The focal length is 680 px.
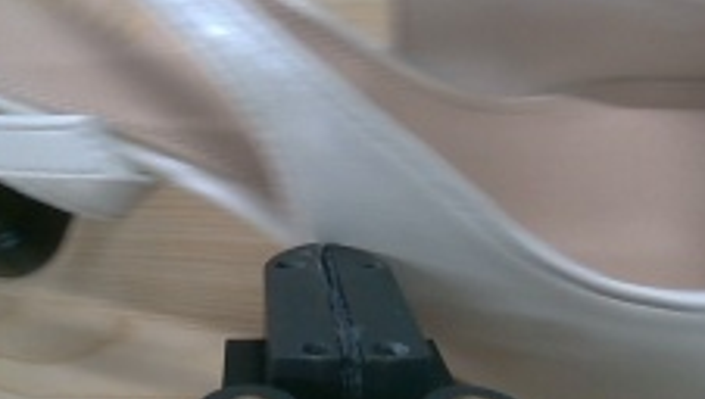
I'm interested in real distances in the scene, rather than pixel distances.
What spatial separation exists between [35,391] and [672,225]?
0.14 m

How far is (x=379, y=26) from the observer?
18.8 cm

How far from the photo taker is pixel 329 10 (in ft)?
0.64

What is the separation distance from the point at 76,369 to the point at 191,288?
0.03 metres

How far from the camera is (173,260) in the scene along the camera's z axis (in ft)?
0.53

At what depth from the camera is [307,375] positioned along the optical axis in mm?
76

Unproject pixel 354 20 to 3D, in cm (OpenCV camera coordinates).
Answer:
(0.0, -4.9, 19.2)

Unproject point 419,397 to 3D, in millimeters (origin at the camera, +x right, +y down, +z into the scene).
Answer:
(8, 23, 77)

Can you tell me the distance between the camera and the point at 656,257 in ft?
0.38

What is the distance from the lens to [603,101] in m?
0.14

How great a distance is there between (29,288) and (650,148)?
143mm

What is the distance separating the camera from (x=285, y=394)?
72 mm

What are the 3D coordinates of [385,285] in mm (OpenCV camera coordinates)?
(4, 12, 93)

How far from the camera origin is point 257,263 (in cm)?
15.6

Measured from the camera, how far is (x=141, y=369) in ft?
0.48

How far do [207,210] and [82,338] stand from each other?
4.3 centimetres

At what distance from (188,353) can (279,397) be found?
0.08m
